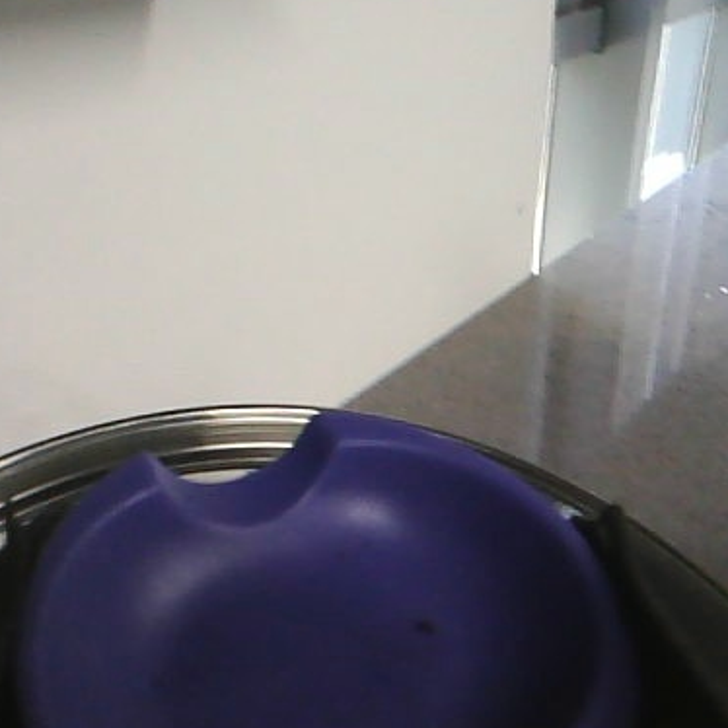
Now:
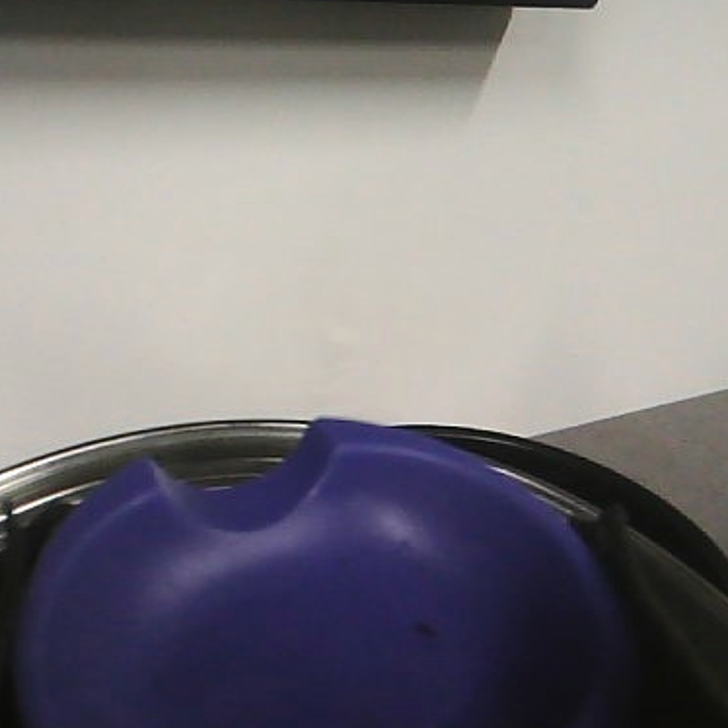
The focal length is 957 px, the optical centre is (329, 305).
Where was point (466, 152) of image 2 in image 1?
[145, 110]
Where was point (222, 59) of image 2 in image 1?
out of view
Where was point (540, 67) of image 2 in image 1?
out of view
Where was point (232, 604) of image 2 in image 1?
moved
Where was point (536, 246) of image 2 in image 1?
[252, 214]
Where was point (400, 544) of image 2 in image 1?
moved
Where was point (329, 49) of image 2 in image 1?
out of view
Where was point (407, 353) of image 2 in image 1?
[118, 390]
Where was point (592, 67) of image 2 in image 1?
out of view
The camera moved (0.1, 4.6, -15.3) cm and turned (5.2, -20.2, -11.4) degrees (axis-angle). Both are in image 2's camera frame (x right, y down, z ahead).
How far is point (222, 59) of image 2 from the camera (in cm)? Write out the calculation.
In image 1: out of view, so can't triangulate
Depth ≈ 48.0 cm
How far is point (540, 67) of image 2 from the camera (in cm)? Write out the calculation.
In image 1: out of view, so can't triangulate
Depth ≈ 57.5 cm
